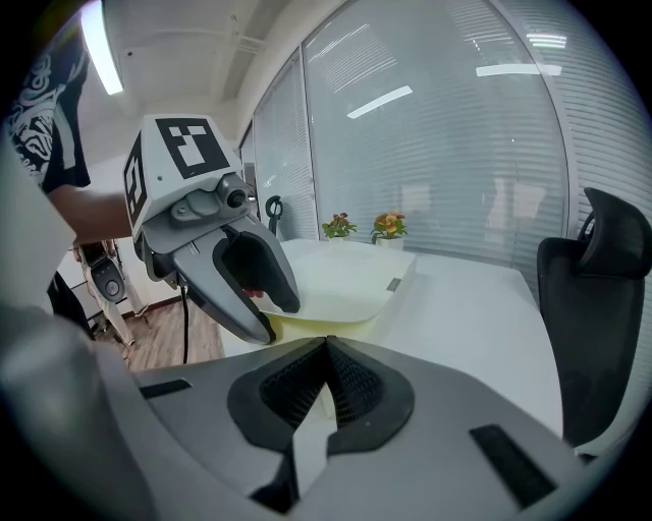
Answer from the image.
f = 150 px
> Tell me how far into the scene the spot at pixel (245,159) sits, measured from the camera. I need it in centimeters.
That's 210.9 centimeters.
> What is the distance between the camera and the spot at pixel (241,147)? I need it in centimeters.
205.4 centimeters.
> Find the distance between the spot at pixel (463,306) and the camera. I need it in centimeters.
Around 20.5 centimeters.
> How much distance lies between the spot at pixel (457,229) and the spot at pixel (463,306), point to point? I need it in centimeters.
approx 32.7 centimeters
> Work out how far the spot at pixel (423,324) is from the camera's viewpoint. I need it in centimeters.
Somewhere near 19.6 centimeters.
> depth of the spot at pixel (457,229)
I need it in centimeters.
That's 40.3 centimeters.
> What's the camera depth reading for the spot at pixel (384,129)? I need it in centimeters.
The camera is 47.3 centimeters from the spot at pixel (384,129).
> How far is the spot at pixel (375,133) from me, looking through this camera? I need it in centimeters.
Roughly 50.6 centimeters.
